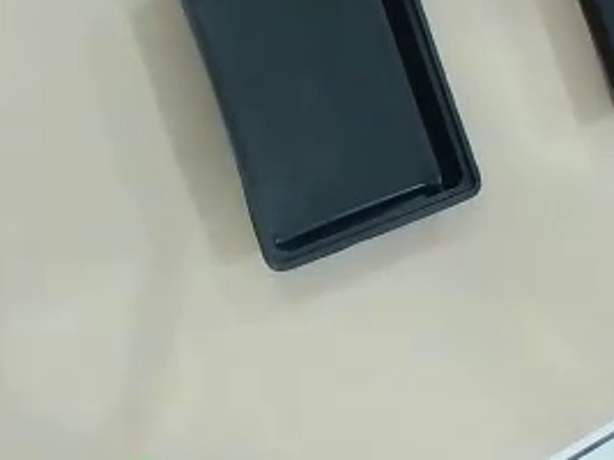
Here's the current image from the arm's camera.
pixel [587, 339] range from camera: 54.2 cm
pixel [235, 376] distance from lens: 48.1 cm
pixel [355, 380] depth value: 50.0 cm
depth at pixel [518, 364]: 52.9 cm
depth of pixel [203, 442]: 47.5 cm
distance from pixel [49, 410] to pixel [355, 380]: 18.4 cm
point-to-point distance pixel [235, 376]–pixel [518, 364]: 18.7 cm
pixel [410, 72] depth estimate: 49.6 cm
